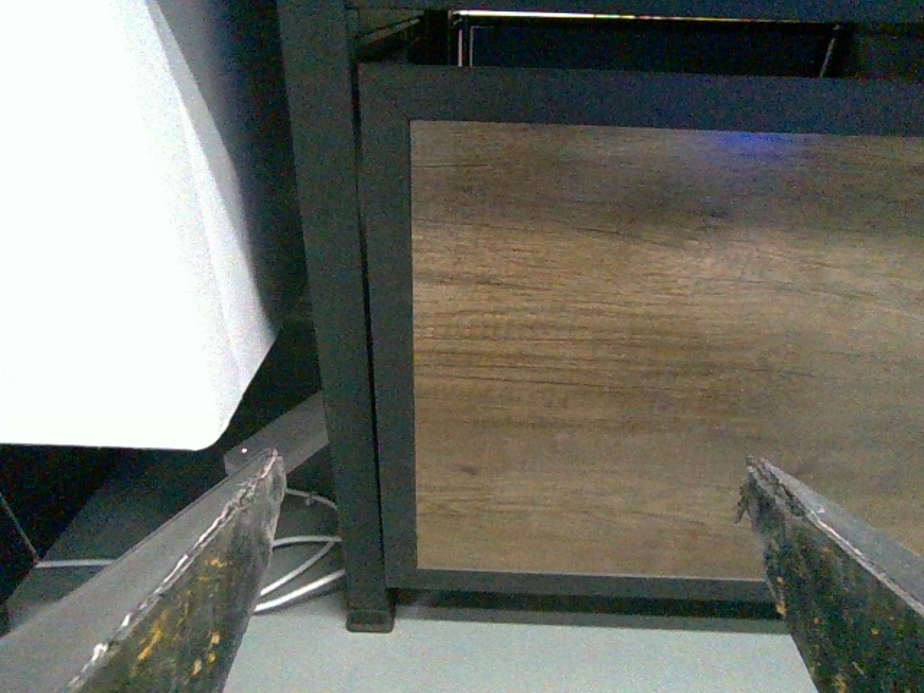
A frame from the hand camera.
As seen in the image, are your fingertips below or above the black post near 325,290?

below

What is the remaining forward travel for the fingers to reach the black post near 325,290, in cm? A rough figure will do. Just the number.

27

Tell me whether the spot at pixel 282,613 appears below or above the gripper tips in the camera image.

below

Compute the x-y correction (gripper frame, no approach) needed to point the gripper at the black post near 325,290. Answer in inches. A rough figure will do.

left: 4, down: 3

